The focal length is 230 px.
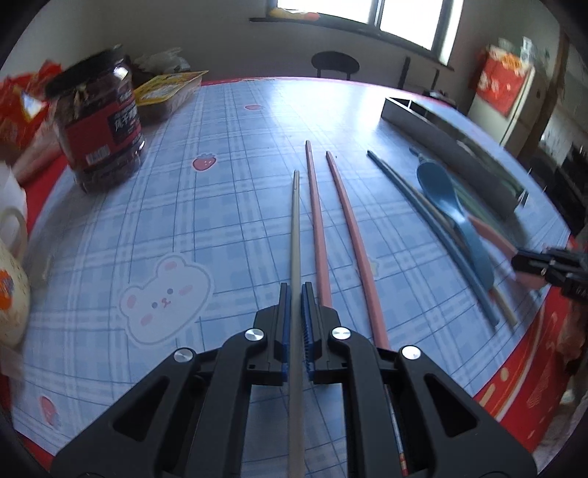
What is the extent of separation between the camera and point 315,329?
8.4 cm

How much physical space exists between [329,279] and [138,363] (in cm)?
13.0

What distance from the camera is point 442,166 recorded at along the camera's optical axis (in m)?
0.261

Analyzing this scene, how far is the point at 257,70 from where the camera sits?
3.121 feet

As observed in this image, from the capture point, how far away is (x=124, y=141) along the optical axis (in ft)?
0.528

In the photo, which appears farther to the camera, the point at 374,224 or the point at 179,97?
the point at 179,97

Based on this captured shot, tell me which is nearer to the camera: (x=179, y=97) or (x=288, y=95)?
(x=179, y=97)

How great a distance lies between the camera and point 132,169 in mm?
185

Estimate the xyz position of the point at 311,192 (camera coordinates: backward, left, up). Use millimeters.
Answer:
(-188, -15, 36)

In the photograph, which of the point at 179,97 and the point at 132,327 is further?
the point at 179,97

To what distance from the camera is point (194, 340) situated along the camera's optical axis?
107 millimetres

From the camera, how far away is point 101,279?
11.7 centimetres

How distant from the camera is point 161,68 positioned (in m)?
0.605

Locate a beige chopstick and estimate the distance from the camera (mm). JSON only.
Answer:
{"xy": [296, 227], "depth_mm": 162}

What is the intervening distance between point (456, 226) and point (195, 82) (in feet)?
1.466

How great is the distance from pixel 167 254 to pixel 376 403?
146 mm

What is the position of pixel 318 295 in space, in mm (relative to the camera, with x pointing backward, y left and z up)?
(-132, -15, -36)

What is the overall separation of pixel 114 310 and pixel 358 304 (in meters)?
0.158
